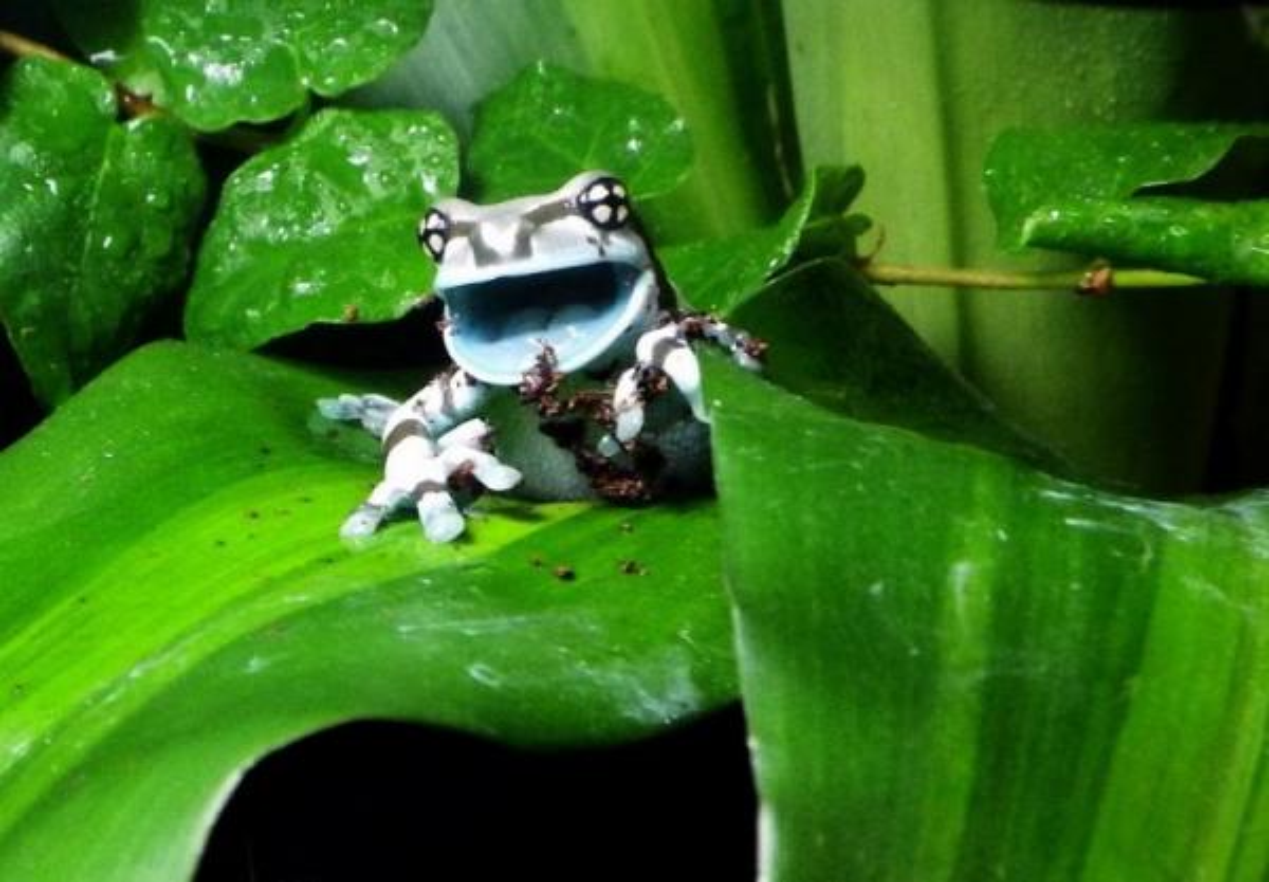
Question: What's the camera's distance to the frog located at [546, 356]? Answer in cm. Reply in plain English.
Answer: Looks like 27.1 centimetres.

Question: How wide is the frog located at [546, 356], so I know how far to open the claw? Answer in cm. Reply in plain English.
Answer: 3.7 centimetres, roughly.

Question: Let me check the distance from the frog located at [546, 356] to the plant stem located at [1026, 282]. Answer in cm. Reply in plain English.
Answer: The distance is about 6.0 centimetres.

